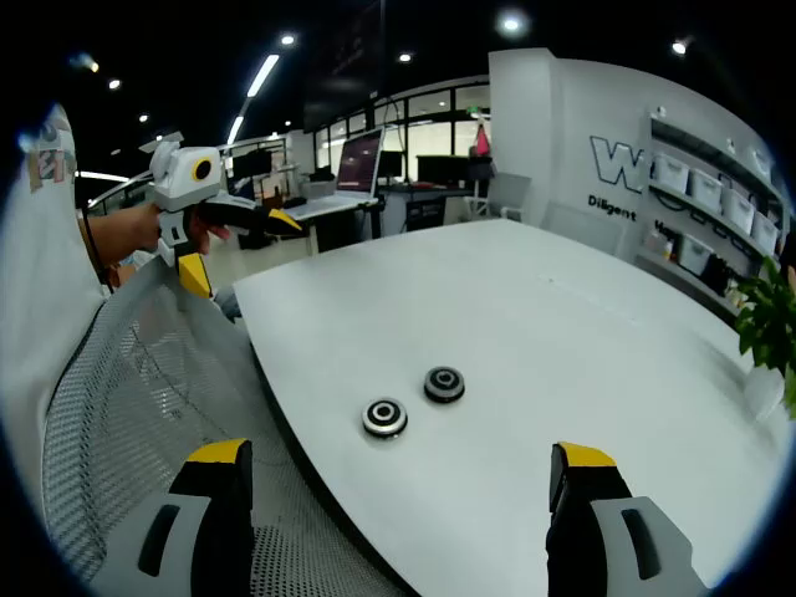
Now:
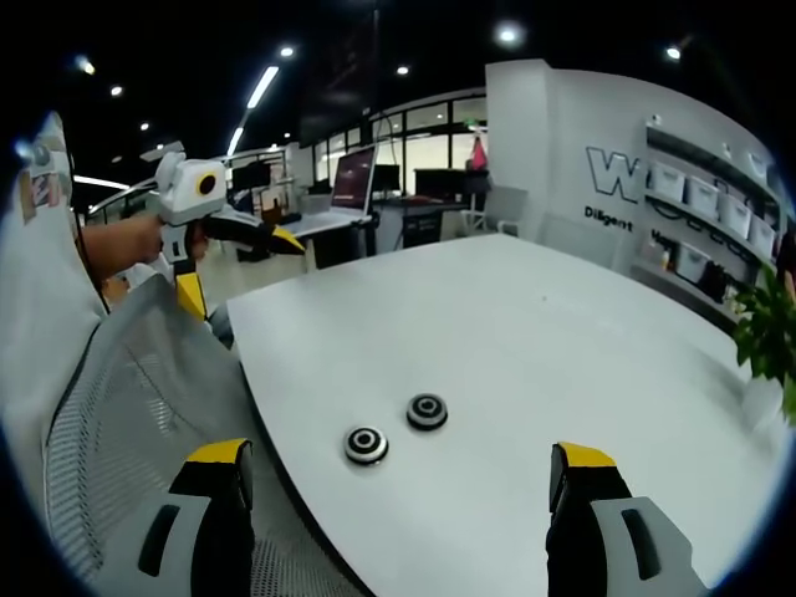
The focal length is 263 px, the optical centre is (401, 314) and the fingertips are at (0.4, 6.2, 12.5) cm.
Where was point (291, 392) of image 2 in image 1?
[303, 368]
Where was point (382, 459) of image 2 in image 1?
[401, 432]
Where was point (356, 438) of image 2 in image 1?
[375, 410]
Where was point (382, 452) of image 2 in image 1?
[401, 425]
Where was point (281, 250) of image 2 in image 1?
[281, 233]
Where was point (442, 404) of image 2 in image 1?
[459, 377]
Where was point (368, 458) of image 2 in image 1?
[387, 431]
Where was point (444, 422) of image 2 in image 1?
[462, 394]
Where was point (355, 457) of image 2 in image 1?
[373, 429]
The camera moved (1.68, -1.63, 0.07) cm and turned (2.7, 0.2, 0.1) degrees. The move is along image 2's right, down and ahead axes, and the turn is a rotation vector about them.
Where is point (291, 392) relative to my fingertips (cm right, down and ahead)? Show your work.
Same point in image 1: (303, 368)
Lens distortion: too large to triangulate
Depth by eye: about 30.0 cm
Right of the camera: about -13.8 cm
Down from the camera: about 9.8 cm
Offset = (right, down, depth) - fingertips = (-13.8, 9.8, 30.0) - (0.4, 6.2, 12.5) = (-14.2, 3.6, 17.5) cm
Between the fingers? no
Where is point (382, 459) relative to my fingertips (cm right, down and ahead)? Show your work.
Same point in image 1: (401, 432)
Lens distortion: too large to triangulate
Depth by eye: about 22.2 cm
Right of the camera: about -1.8 cm
Down from the camera: about 13.8 cm
Offset = (right, down, depth) - fingertips = (-1.8, 13.8, 22.2) - (0.4, 6.2, 12.5) = (-2.2, 7.6, 9.7) cm
Between the fingers? no
